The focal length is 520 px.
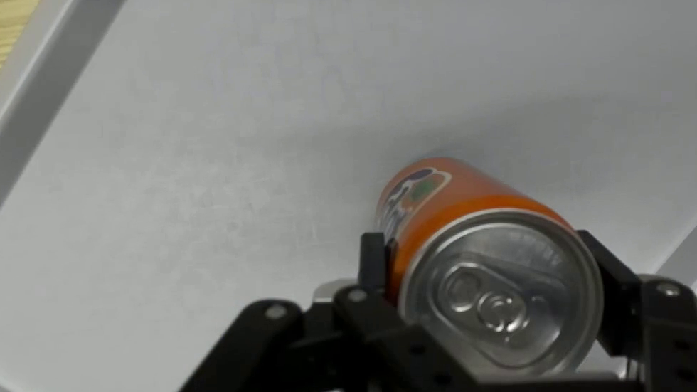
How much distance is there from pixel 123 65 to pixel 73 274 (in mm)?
101

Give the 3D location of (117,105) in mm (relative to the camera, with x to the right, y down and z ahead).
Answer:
(-102, -40, 239)

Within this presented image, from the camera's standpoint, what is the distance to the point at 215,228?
249 mm

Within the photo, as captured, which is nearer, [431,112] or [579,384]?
[579,384]

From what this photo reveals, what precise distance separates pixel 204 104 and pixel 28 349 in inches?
5.87

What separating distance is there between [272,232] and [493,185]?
0.409 ft

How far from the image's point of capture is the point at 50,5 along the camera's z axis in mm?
216

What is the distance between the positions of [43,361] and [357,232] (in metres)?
0.167

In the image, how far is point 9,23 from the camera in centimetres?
23.6

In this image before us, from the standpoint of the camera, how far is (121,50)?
0.234 metres

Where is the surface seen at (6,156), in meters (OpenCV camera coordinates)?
(-0.145, -0.016, 0.232)

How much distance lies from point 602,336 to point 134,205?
8.02 inches

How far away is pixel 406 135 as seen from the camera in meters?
0.240

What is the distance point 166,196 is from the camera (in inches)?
9.72

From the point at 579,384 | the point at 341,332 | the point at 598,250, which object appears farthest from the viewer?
the point at 598,250

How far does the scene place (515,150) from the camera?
9.41 inches

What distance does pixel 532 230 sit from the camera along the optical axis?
138 millimetres

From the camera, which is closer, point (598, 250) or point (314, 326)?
point (314, 326)

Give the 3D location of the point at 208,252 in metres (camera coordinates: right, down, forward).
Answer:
(-0.066, 0.027, 0.252)

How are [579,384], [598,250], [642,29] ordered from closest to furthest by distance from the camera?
[579,384]
[598,250]
[642,29]

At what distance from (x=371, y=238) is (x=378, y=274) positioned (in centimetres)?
2.2

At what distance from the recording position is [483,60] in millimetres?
232

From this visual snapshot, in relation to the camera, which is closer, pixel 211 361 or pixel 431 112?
pixel 211 361
